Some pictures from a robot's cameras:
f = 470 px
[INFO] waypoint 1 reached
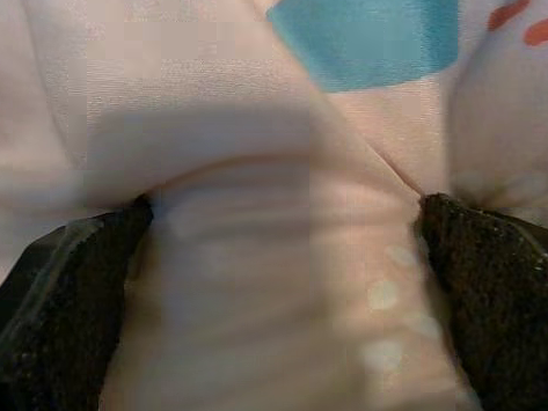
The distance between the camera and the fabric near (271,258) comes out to 4 in.
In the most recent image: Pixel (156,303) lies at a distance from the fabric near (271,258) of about 1 in.
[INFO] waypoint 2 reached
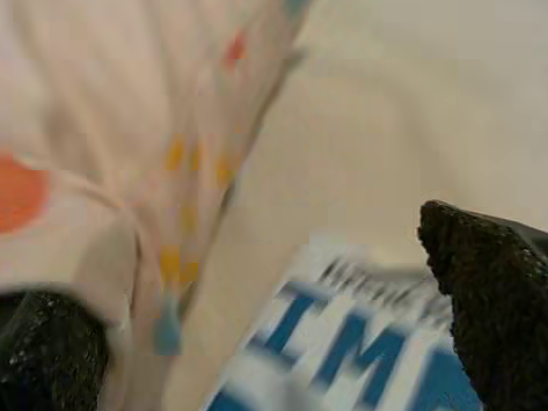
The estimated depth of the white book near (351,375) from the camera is 8 in.
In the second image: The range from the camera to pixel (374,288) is 9 in.
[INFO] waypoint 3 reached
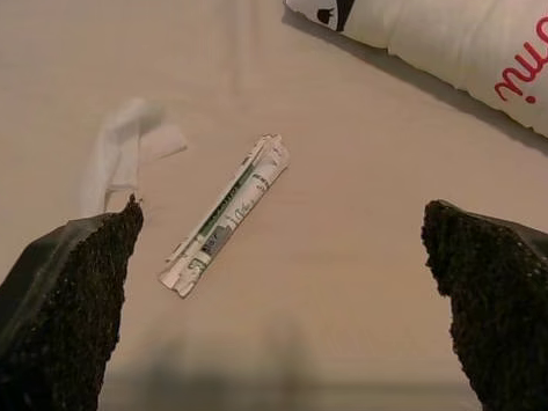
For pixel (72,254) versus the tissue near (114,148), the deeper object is the tissue near (114,148).
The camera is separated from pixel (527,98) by 14 in.
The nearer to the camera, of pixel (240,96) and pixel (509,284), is pixel (509,284).
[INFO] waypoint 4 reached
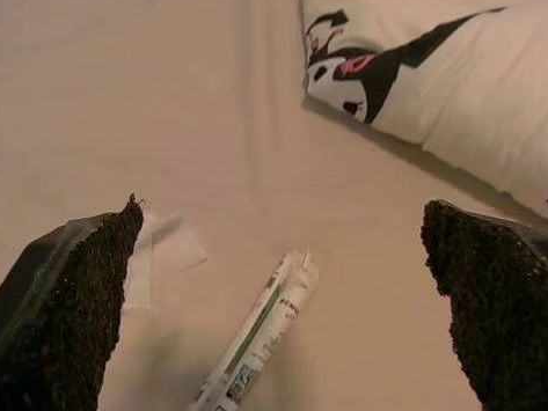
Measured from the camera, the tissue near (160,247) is 14 in away.
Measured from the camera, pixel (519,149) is 13 in away.
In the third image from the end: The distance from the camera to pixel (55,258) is 3 in.
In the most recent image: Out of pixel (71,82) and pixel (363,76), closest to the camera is pixel (363,76).
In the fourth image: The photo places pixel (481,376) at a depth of 3 in.
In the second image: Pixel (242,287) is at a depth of 9 in.
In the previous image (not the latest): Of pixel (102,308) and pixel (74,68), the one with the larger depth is pixel (74,68).
